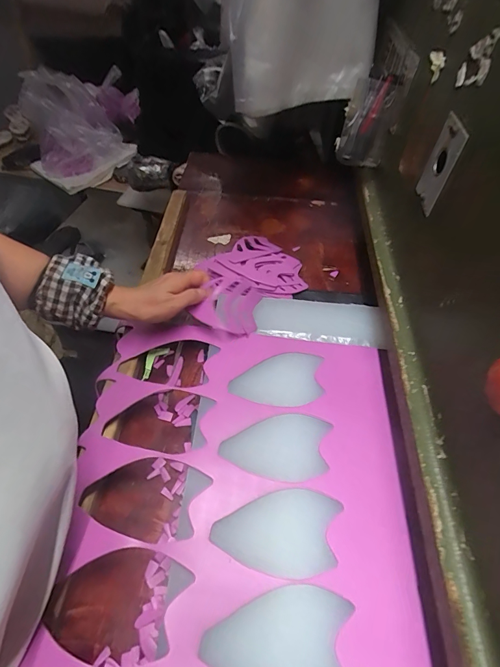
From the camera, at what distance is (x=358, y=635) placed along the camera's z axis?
313mm

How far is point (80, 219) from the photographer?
6.117 ft

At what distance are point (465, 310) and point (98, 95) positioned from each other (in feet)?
4.694

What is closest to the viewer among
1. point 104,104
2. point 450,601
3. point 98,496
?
point 450,601

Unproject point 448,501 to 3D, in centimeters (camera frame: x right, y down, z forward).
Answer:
(17.4, 14.7, 31.8)

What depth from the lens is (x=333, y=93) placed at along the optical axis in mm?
635

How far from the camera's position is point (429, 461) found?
0.339m

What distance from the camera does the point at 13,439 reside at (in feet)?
0.726

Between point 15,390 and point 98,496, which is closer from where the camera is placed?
point 15,390

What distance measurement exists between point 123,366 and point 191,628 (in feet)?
0.960

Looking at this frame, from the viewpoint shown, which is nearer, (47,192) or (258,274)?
(258,274)

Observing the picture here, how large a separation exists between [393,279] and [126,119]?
121.7 cm

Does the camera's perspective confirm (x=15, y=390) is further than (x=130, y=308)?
No

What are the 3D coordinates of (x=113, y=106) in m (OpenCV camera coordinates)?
(-0.485, -0.809, 1.296)

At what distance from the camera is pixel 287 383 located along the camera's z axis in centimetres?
46.8

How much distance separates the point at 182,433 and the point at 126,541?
142 mm

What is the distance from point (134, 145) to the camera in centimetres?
119.2

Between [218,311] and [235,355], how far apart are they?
0.209 ft

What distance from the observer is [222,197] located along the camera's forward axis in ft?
2.687

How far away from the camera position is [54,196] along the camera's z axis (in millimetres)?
1853

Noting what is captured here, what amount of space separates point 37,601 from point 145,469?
0.168 meters

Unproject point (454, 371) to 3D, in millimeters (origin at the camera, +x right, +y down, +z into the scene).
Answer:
(297, 55, 528)

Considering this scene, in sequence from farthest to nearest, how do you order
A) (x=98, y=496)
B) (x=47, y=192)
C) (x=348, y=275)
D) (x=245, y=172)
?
1. (x=47, y=192)
2. (x=245, y=172)
3. (x=348, y=275)
4. (x=98, y=496)
